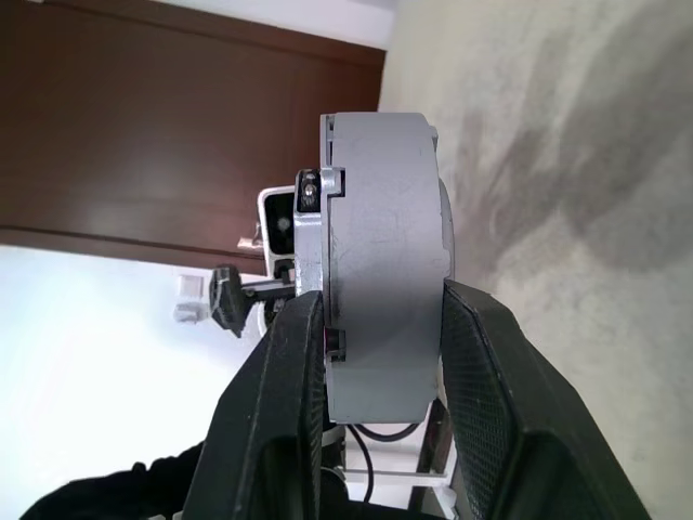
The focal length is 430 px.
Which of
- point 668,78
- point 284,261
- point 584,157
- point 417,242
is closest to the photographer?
point 417,242

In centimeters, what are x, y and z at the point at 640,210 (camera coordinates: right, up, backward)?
(11.3, 1.9, -15.9)

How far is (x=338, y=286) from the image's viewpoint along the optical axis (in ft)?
0.317

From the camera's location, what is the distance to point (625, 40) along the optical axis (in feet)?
0.564

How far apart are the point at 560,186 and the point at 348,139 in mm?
143

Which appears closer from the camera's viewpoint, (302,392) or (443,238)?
(302,392)

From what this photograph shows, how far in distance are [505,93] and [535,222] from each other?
0.099 m

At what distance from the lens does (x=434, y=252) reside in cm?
9.6

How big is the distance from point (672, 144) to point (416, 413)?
5.15 inches

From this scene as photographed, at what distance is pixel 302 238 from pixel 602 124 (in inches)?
5.88

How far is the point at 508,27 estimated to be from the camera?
27.8 centimetres

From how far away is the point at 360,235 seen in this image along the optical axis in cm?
9.7

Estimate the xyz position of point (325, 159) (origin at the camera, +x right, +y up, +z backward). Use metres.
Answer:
(-0.004, 0.026, -0.109)

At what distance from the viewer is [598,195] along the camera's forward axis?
0.594ft

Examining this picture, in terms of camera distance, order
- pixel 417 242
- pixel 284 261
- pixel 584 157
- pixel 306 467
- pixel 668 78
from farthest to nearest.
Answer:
pixel 284 261 > pixel 584 157 > pixel 668 78 > pixel 417 242 > pixel 306 467

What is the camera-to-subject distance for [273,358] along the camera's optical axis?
0.236 ft

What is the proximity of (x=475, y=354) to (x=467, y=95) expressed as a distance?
314 millimetres

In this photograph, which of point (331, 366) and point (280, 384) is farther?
point (331, 366)

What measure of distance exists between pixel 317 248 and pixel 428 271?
0.031 meters

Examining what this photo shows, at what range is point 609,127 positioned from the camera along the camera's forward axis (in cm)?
17.7

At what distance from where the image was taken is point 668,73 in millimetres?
151

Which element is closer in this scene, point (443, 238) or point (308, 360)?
point (308, 360)

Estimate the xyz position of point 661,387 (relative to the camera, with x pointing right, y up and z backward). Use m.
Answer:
(0.113, -0.045, -0.148)
